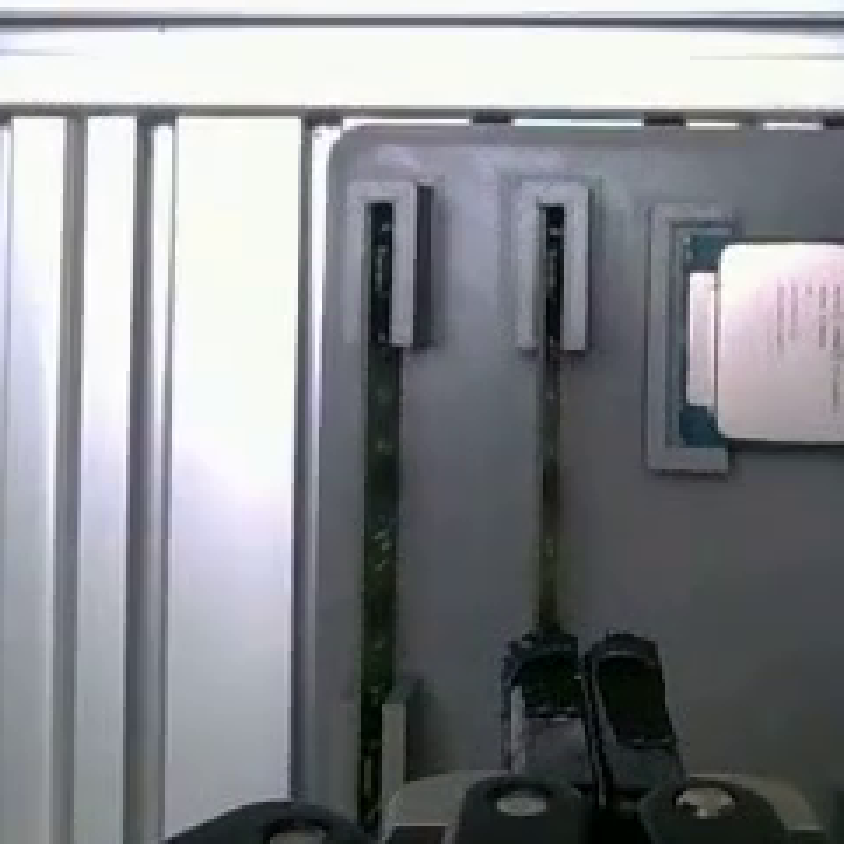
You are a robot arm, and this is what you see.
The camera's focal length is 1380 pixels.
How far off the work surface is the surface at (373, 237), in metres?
It's 0.03m up.
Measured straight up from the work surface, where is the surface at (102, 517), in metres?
Its height is 0.00m.
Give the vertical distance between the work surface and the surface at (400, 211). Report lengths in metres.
Its height is 0.03m.
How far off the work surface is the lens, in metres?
It's 0.31m up.
